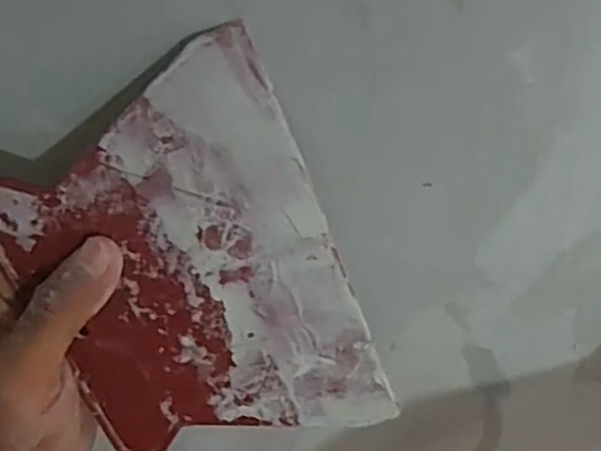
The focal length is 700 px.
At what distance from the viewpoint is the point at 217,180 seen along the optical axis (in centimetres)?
25.7

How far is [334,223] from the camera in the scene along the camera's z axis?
0.878ft

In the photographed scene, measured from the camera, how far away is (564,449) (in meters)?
0.322

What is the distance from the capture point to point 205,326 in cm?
28.2

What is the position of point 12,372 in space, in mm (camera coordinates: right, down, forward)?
(-103, 52, 248)

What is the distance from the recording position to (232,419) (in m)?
0.301

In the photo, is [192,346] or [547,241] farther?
[192,346]

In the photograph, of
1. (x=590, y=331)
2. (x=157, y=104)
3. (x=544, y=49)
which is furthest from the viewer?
(x=590, y=331)

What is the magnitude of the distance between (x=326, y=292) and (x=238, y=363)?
0.049m

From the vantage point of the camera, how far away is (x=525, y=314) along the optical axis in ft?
0.927

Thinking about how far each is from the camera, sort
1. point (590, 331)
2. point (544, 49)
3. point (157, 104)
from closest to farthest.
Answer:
point (544, 49) → point (157, 104) → point (590, 331)

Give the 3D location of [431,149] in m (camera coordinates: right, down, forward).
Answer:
(0.046, -0.027, 0.249)

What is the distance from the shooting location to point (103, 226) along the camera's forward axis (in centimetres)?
26.5

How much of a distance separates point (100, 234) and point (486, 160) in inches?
5.69

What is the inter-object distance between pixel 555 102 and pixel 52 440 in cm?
21.3

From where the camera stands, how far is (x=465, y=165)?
0.249m

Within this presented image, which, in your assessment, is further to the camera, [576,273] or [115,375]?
[115,375]

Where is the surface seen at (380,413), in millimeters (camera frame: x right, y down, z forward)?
(35, 82, 302)

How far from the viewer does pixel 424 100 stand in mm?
239

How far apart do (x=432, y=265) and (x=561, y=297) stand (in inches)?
2.01

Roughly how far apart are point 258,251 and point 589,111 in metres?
0.126

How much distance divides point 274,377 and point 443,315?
0.075 metres
